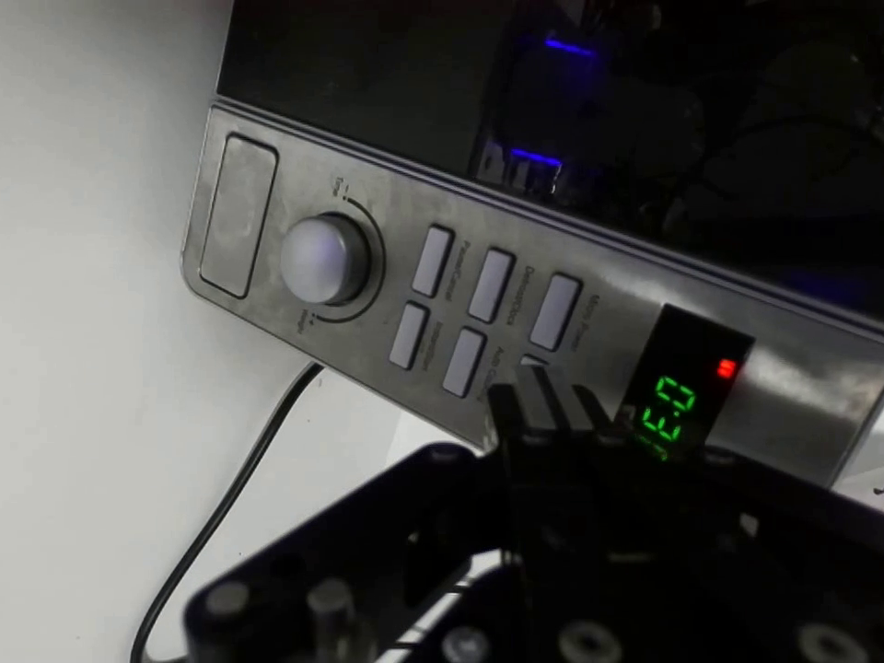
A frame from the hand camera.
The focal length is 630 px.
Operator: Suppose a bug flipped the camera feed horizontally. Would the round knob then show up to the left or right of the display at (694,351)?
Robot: right
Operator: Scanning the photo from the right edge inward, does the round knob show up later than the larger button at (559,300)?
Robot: yes
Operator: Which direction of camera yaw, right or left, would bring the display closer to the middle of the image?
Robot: right
